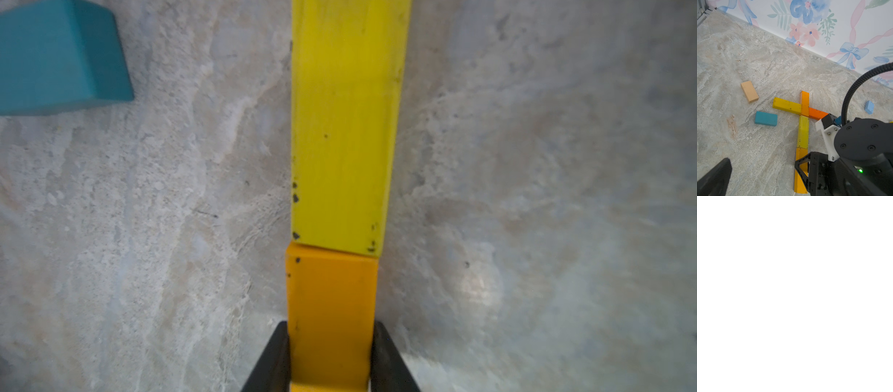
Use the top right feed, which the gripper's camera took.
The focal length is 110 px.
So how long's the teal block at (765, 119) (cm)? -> About 5.8 cm.
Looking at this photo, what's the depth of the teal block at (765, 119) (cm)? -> Maybe 29.2 cm.
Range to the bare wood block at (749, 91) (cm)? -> It's about 31.0 cm away.
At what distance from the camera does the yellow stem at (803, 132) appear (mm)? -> 316 mm, roughly.
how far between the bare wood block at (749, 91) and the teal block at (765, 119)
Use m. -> It's about 0.087 m.
